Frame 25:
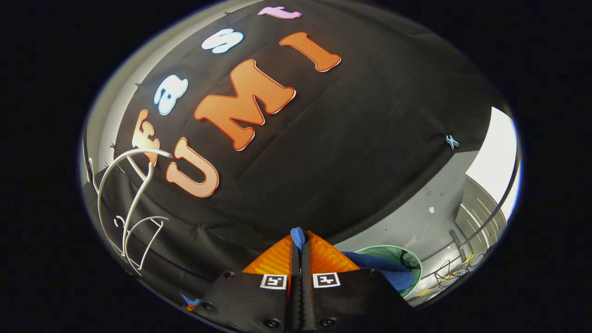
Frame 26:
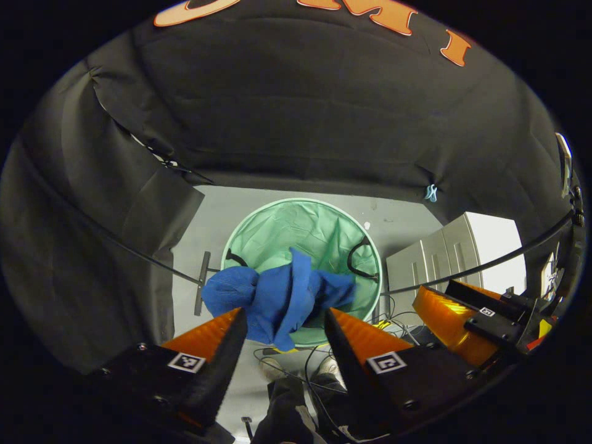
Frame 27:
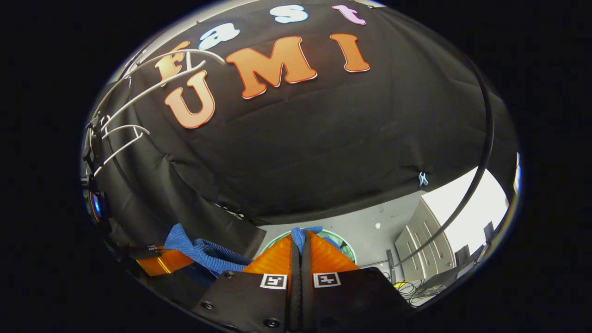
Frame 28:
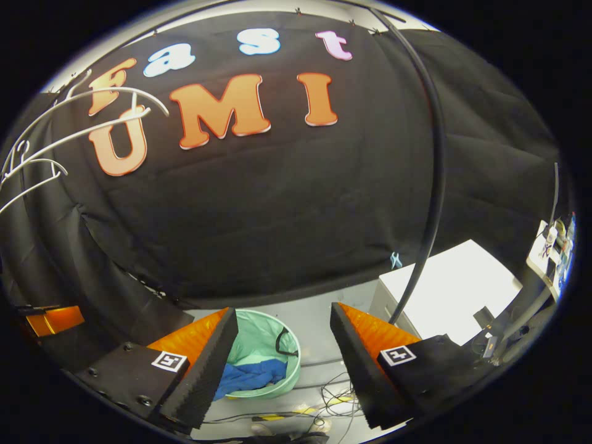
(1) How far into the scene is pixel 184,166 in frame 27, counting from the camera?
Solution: 767 millimeters.
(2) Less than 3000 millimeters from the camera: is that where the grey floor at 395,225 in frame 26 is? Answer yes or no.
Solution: Yes.
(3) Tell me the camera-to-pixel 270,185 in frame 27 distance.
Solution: 914 millimeters.
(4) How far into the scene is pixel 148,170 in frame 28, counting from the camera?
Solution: 620 millimeters.
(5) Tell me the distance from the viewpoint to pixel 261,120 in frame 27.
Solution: 671 millimeters.
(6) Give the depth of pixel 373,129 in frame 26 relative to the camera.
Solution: 642 millimeters.
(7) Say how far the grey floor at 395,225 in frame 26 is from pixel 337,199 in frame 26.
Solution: 382 millimeters.
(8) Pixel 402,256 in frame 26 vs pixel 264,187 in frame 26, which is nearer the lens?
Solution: Pixel 402,256 in frame 26.
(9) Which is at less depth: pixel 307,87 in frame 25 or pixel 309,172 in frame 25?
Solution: Pixel 307,87 in frame 25.
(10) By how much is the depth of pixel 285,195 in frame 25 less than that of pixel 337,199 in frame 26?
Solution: 338 millimeters.
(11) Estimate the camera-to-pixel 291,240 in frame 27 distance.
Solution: 121 millimeters.
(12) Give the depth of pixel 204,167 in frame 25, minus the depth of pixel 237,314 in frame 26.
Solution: 461 millimeters.
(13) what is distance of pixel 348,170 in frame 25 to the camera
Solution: 704 millimeters.
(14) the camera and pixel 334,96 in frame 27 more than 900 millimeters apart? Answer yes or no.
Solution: No.
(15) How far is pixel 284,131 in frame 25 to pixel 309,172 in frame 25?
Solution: 245 millimeters.
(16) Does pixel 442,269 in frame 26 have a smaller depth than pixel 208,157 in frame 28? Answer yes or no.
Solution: Yes.
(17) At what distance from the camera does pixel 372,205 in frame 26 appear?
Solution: 1076 millimeters.
